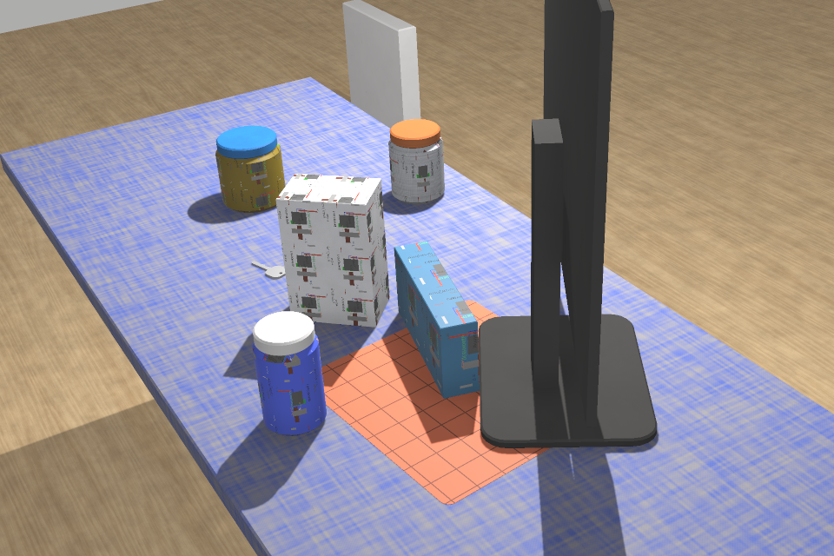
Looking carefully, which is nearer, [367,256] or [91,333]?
[367,256]

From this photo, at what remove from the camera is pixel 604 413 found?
1.070 metres

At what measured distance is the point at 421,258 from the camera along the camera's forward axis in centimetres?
119.6

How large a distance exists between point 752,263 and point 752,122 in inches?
38.42

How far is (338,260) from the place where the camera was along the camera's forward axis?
47.41 inches

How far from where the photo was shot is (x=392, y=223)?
4.767 feet

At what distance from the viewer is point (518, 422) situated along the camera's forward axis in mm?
1065

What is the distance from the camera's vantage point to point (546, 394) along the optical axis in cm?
110.1

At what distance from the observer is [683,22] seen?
4.733 metres

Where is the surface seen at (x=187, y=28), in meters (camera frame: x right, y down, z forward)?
(-1.051, -1.142, 5.010)

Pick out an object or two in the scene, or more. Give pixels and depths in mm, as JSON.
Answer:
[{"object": "key", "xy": [272, 271], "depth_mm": 1355}, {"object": "monitor", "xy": [573, 240], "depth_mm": 904}]

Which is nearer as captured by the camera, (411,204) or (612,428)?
(612,428)

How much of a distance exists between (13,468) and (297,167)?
1.196 m

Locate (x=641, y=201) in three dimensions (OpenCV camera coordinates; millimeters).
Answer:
(680, -230, 3319)

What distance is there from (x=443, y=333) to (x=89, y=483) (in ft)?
4.936

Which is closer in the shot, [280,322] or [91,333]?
[280,322]

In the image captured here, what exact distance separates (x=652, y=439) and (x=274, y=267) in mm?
539

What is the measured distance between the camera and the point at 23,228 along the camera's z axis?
3.378m
